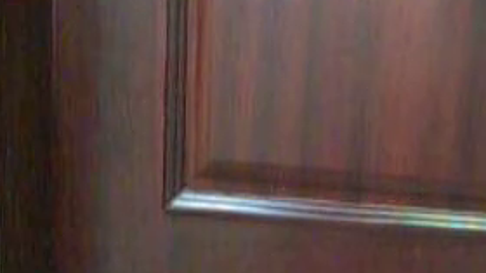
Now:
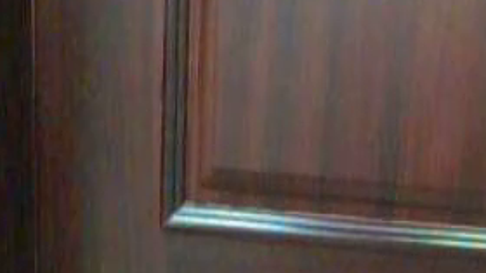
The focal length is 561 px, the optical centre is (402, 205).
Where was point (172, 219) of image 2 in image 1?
[173, 204]
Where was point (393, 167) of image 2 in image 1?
[361, 159]
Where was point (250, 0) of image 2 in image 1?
[240, 19]
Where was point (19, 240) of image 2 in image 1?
[43, 223]
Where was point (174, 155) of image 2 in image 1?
[175, 149]
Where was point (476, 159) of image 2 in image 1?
[431, 151]
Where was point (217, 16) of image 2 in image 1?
[212, 32]
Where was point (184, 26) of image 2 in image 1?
[183, 40]
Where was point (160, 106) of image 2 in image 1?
[163, 108]
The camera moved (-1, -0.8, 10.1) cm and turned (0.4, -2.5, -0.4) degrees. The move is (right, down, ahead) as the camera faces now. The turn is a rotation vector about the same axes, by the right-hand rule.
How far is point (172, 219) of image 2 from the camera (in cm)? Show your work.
In image 1: (173, 204)
Lens distortion: small
Corrected for the turn = (173, 204) rotated by (-0.4, 2.5, 0.4) degrees = (201, 206)
Disparity in x = 201 − 172 = 29 px
Pixels from centre = 201 − 402 = -201 px
Depth = (focal length × move right − pixels from centre × move ahead) / disparity = (561 × (-1) − (-201) × 10.1) / 29 = (-561 − (-2030.1)) / 29 = 1469.1 / 29 = 50.7 cm
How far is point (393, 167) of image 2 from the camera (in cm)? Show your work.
In image 1: (361, 159)
Lens distortion: small, but non-square pixels can throw off triangulation
Depth ≈ 51.8 cm
